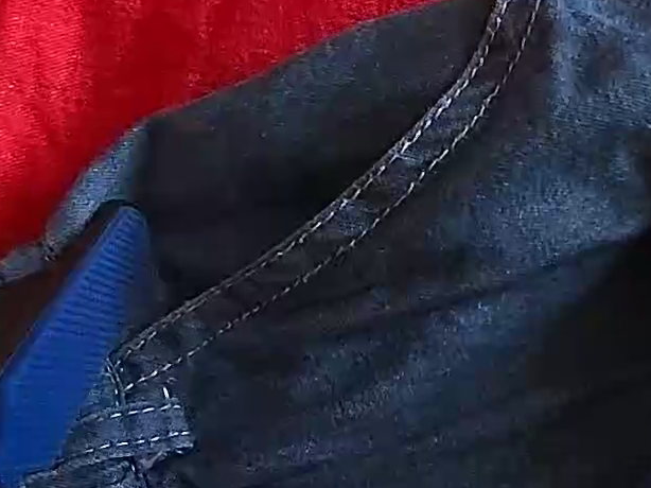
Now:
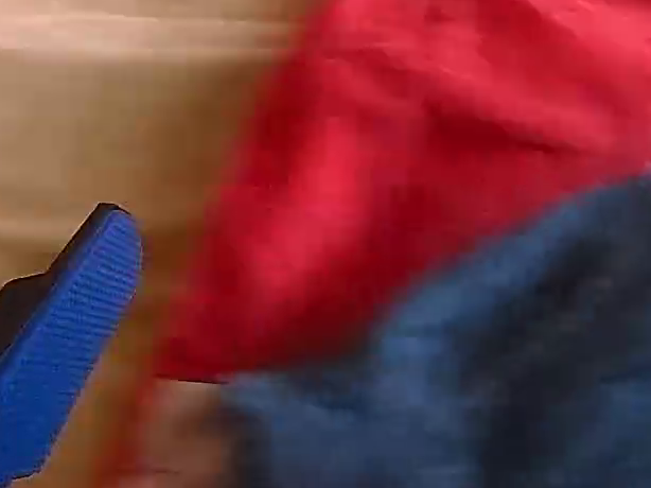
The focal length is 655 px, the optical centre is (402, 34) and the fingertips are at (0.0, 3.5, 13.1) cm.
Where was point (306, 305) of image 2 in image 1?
[5, 192]
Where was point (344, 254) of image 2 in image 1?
[52, 118]
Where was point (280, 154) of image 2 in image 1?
out of view
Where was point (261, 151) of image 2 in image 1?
out of view
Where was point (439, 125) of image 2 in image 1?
out of view
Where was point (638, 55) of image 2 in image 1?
out of view
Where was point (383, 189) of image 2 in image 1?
[100, 21]
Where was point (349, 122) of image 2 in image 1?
out of view
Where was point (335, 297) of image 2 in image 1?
[39, 181]
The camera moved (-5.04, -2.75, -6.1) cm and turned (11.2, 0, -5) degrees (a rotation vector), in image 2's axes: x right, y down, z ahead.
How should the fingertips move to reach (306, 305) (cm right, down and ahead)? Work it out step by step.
In image 1: (5, 192)
Lens distortion: too large to triangulate
Depth ≈ 15.4 cm
Right of the camera ≈ -2.4 cm
Down from the camera ≈ 6.8 cm
From the fingertips = (right, down, depth) − fingertips = (-2.4, 6.8, 15.4) − (0.0, 3.5, 13.1) = (-2.4, 3.3, 2.3) cm
Would the fingertips close on that exact spot? no
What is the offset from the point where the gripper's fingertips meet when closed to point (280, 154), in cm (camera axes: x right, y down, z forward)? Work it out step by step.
In image 1: out of view, so can't triangulate
Depth ≈ 17.2 cm
Right of the camera = (x − centre x) × depth ÷ focal length = (280 − 402) × 17.2 ÷ 655 = -3.2 cm
Down from the camera = (y − centre y) × depth ÷ focal length = (154 − 34) × 17.2 ÷ 655 = 3.2 cm
From the fingertips = (right, down, depth) − fingertips = (-3.2, 3.2, 17.2) − (0.0, 3.5, 13.1) = (-3.2, -0.3, 4.1) cm
Would the fingertips close on that exact spot? no
